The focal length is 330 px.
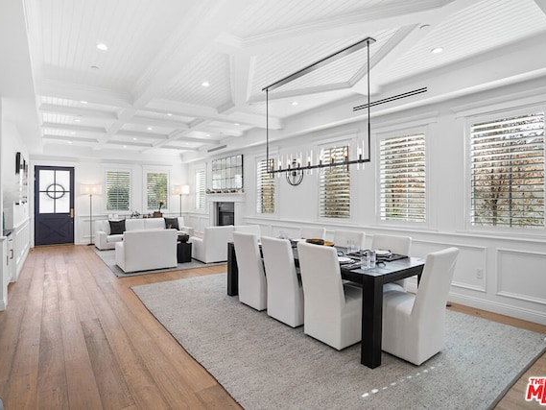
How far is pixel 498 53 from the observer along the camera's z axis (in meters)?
3.60

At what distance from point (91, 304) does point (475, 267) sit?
4779 mm

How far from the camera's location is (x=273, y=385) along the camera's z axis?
2349 millimetres

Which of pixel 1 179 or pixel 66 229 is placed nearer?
pixel 1 179

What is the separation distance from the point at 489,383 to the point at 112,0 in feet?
13.5

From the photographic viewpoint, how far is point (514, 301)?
3.79m

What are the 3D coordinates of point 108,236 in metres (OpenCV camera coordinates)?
(-4.17, 0.80, 8.26)

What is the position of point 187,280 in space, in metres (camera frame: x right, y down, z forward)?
(-1.36, 1.21, 5.21)

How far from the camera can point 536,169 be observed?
141 inches

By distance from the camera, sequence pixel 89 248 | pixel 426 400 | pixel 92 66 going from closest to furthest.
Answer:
1. pixel 426 400
2. pixel 92 66
3. pixel 89 248

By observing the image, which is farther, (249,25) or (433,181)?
(433,181)

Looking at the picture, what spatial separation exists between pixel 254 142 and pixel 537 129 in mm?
4993

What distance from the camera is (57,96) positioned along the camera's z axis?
4.37m

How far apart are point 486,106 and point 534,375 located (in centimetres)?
288

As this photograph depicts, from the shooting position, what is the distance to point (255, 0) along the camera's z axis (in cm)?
259

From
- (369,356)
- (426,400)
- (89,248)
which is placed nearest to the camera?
(426,400)

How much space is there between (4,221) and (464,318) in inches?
253

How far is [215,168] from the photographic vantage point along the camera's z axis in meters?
9.57

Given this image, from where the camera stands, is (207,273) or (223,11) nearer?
(223,11)

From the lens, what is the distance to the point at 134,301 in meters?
4.24

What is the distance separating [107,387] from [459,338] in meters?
3.07

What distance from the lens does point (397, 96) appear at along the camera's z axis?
14.9 ft

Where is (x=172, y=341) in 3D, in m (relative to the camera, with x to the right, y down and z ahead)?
(-0.95, 1.28, 3.07)
